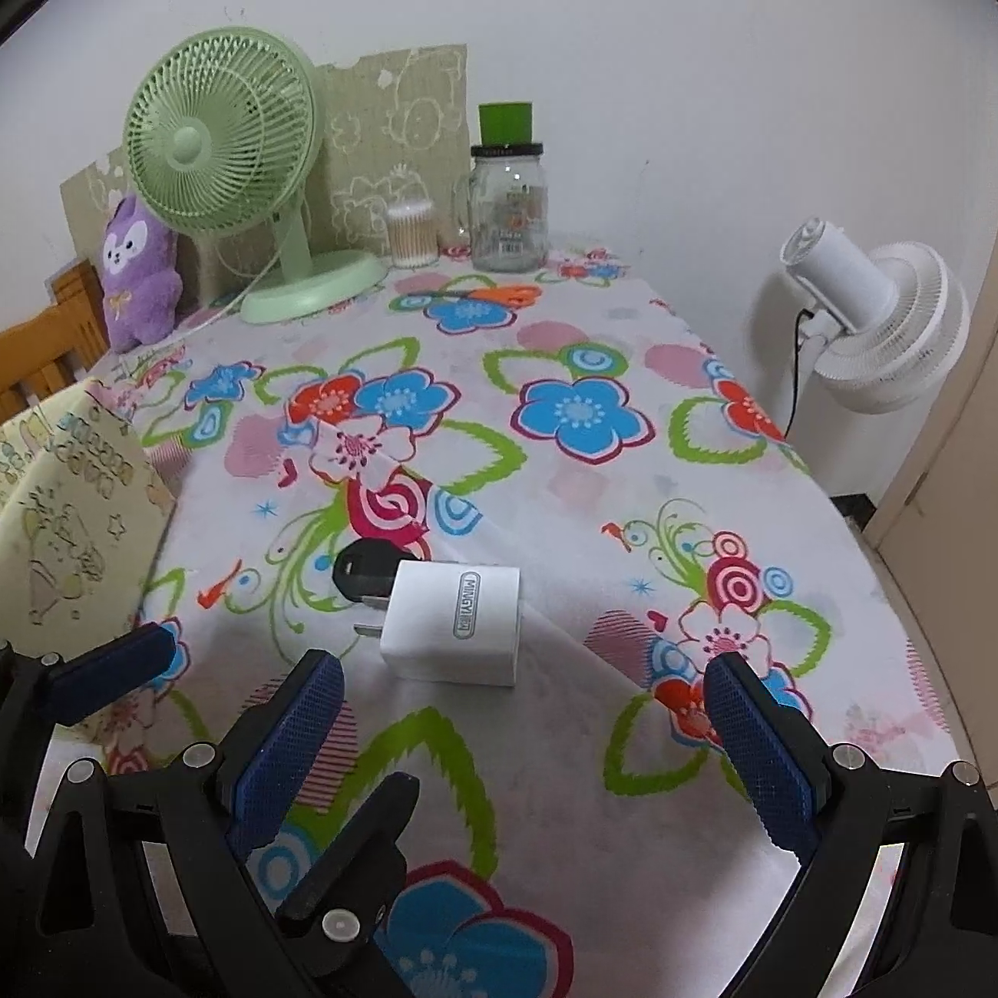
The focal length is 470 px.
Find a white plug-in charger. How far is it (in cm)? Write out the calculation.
Location: (451, 625)
Opposite edges: (384, 617), (519, 627)
Size in pixels = sqrt((519 - 384)**2 + (627 - 617)**2) = 135 px
Physical size ~ 4.6 cm
Distance from the camera = focal length * physical size / size in pixels = 470 * 4.6 / 135 = 16.0 cm
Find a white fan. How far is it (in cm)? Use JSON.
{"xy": [890, 331], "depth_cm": 42.1}
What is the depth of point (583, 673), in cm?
16.4
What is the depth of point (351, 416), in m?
0.27
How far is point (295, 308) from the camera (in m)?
0.39
